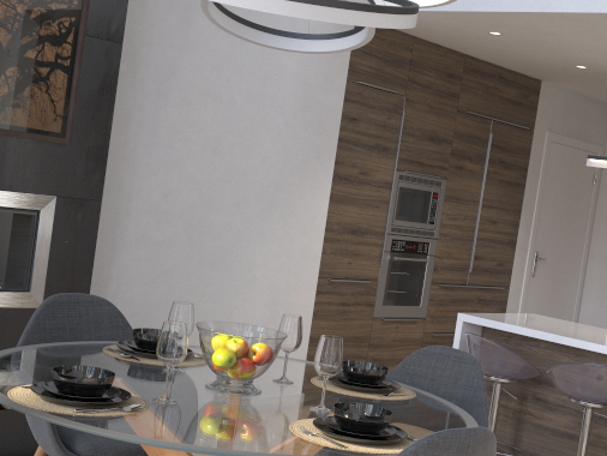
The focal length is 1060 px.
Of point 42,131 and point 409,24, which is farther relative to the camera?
point 42,131

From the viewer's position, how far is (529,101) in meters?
8.18

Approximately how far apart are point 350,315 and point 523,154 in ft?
7.21

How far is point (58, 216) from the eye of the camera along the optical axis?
195 inches

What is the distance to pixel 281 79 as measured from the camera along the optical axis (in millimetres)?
6256

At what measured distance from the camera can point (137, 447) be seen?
12.0 ft

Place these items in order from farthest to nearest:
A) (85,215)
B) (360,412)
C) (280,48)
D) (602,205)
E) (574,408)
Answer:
1. (602,205)
2. (574,408)
3. (85,215)
4. (280,48)
5. (360,412)

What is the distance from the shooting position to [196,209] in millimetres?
5928

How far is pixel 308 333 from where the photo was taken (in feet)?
22.0

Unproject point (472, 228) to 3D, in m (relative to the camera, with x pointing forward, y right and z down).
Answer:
(7.85, 1.25, 0.00)

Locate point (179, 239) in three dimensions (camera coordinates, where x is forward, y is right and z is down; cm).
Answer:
(587, -67, 6)

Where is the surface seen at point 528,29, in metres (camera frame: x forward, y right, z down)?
(6.11, 1.30, -1.15)

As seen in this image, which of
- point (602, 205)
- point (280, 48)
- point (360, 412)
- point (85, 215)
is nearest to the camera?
point (360, 412)

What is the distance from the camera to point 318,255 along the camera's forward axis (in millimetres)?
6681

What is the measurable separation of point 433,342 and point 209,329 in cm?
456

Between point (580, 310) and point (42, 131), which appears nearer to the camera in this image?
point (42, 131)

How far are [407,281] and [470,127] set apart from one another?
5764mm

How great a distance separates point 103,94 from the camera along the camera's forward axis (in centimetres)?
503

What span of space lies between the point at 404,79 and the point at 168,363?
446 cm

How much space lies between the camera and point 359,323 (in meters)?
7.06

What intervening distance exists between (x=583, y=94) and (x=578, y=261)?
4.77ft

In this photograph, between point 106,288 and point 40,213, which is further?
point 106,288

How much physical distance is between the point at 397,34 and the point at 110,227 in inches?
97.0
